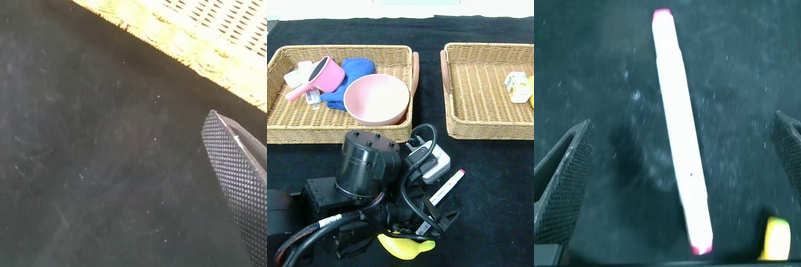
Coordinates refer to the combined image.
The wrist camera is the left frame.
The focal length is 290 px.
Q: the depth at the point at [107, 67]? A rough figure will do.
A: 28 cm, roughly.
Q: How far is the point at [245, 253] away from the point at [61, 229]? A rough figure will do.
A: Approximately 16 cm.
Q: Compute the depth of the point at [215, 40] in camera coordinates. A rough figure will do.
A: Roughly 22 cm.
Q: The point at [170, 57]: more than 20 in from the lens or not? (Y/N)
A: N.
